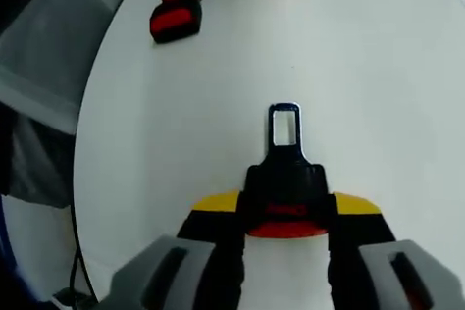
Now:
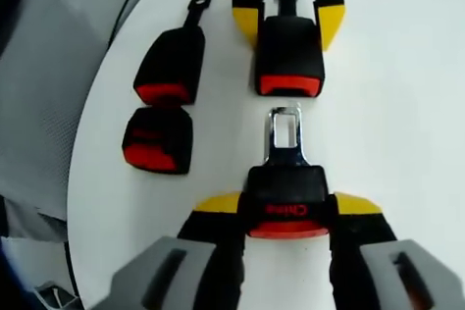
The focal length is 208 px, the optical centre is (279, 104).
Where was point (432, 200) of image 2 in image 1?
[398, 42]
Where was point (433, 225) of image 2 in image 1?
[407, 60]
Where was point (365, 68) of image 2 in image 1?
out of view
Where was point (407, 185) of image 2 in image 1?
[370, 29]
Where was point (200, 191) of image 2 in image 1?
[209, 43]
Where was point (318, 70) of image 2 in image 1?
out of view
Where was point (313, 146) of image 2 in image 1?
[290, 7]
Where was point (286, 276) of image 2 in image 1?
[285, 92]
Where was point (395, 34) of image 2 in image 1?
out of view
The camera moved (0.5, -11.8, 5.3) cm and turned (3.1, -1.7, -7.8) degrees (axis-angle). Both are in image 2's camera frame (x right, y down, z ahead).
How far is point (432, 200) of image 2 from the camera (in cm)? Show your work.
Same point in image 1: (398, 42)
Lens distortion: too large to triangulate
Depth by eye ≈ 12.7 cm
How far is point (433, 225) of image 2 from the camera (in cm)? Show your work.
Same point in image 1: (407, 60)
Lens distortion: too large to triangulate
Depth by eye ≈ 11.7 cm
